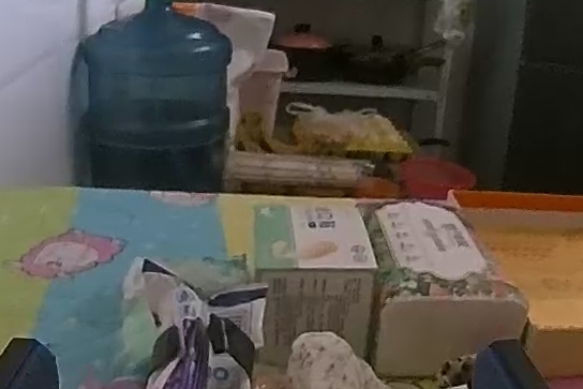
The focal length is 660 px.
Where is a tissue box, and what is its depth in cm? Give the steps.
Position in the image: (315, 262)
Edge pixels: (263, 284), (372, 280)
Span in pixels = sqrt((372 - 263)**2 + (284 - 280)**2) = 109 px
Physical span ~ 5.9 cm
Depth = focal length * physical span / span in pixels = 660 * 5.9 / 109 = 35.7 cm
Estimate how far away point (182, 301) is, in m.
0.29
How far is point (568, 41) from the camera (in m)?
2.02
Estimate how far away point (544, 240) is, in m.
0.54
